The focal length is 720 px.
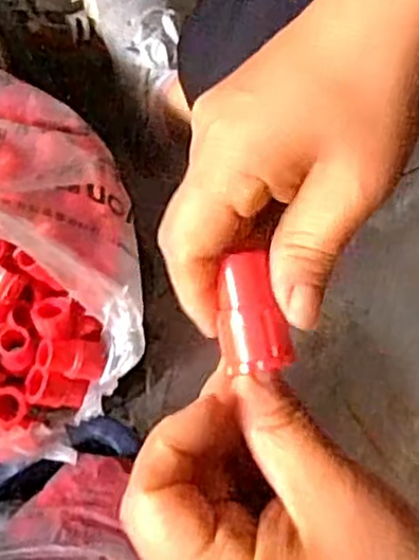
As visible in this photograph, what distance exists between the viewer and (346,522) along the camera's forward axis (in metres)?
0.22

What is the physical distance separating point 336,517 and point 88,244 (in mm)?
249

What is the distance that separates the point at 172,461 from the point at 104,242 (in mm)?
232

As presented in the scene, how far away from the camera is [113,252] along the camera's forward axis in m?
0.44

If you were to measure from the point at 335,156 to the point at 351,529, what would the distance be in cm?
10.7

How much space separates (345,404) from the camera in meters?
0.78

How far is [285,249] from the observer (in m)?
0.24

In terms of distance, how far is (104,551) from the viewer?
47.6 centimetres

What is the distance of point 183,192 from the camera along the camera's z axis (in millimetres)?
236

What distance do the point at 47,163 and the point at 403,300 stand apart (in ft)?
1.56

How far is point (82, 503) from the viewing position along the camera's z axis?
1.681 ft

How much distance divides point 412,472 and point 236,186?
2.004 ft

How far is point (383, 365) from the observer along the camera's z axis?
0.79 metres

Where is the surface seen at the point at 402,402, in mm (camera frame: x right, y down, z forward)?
(196, 118, 779)

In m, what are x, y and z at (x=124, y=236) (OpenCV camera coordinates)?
(-0.054, -0.029, 0.457)

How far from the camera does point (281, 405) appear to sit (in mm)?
242

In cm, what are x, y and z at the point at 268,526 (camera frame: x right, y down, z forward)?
(1.7, 6.9, 22.9)
